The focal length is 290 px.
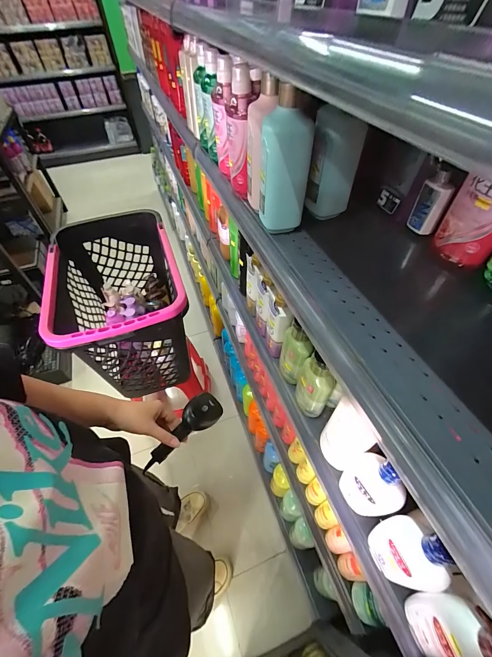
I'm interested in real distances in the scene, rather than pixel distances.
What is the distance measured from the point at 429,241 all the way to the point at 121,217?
0.98 m

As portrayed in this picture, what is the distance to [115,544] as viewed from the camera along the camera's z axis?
0.957ft

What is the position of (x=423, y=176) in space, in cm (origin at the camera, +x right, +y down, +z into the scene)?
(31.0, -26.5, 50.2)

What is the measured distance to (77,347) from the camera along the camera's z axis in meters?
0.73

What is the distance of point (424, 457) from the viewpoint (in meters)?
0.32

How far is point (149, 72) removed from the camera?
5.163ft

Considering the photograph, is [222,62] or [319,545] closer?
[222,62]

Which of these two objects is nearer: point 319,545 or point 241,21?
point 241,21

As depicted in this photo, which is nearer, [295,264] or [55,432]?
[55,432]

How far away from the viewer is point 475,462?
0.30m

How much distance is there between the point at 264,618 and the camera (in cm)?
102.2

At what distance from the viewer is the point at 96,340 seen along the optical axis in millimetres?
719

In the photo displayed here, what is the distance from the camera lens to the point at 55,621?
192 mm

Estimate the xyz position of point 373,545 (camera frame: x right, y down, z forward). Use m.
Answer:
(0.221, 0.375, 0.497)

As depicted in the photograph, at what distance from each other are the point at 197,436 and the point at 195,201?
1160 millimetres

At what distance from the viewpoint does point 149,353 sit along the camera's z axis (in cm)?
92.0

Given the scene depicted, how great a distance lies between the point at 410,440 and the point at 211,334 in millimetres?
1511

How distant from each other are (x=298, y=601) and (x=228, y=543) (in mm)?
307

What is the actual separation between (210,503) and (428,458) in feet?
3.87

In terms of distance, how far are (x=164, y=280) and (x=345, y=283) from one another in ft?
3.03

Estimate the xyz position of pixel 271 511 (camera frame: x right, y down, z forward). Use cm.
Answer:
(10.5, 75.4, 118.7)

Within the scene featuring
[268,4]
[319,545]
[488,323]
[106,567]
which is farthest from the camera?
[319,545]

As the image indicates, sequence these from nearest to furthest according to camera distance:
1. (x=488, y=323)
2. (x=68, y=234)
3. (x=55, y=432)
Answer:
(x=55, y=432) → (x=488, y=323) → (x=68, y=234)
